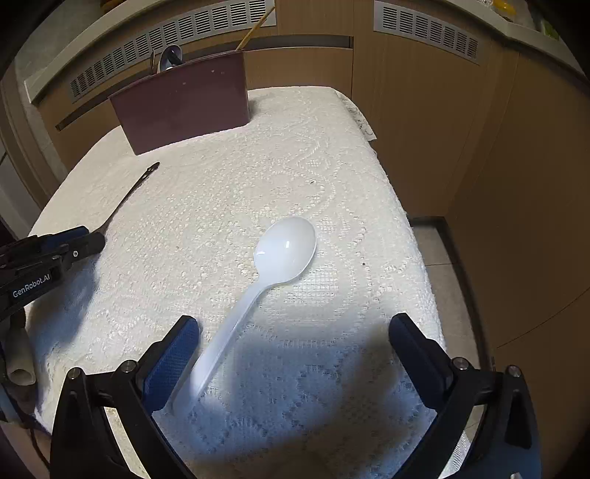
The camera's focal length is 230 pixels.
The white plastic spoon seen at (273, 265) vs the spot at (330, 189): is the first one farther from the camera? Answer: nope
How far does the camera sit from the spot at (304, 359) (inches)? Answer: 4.1 in
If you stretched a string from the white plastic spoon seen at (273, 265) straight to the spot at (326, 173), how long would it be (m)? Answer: 0.102 m
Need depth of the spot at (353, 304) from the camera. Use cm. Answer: 11.9 cm
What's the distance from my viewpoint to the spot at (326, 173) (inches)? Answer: 7.4 in
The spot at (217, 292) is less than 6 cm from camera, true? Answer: nope
